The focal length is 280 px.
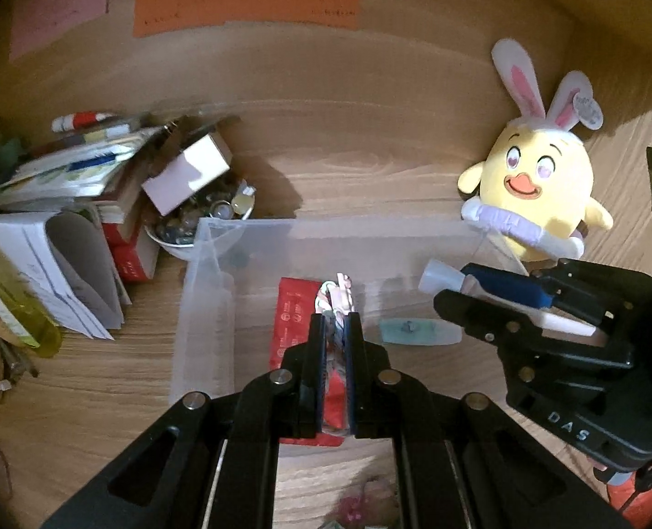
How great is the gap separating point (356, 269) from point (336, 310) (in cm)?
11.7

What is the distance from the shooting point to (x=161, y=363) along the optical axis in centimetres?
19.0

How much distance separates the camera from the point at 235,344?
0.21 metres

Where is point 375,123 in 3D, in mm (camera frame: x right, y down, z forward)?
(54, -154, 279)

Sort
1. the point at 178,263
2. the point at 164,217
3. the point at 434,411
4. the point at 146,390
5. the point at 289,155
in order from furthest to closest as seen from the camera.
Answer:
the point at 289,155, the point at 178,263, the point at 164,217, the point at 146,390, the point at 434,411

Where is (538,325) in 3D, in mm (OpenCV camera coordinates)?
(106, 32, 109)

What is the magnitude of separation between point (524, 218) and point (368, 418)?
0.28 metres

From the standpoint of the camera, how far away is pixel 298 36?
19.2cm

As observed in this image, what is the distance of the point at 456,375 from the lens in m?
0.20

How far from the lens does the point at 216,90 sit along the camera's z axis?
0.21 m

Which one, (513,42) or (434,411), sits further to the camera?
(513,42)

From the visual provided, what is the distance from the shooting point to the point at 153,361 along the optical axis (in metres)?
0.19

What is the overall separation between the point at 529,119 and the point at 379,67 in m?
0.20

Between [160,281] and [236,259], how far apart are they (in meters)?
0.10

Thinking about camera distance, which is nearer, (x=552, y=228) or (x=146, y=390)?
(x=146, y=390)

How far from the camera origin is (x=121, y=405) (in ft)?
0.52

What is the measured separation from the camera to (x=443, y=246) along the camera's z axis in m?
0.25

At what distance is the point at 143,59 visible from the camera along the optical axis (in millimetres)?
164

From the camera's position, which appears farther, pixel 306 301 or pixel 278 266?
pixel 278 266

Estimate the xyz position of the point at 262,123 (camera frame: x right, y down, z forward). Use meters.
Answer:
(-0.064, -0.139, 0.251)

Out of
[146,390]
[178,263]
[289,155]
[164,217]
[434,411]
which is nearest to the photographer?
[434,411]

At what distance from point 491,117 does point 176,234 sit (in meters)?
0.39

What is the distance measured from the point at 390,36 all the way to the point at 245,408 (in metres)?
0.30
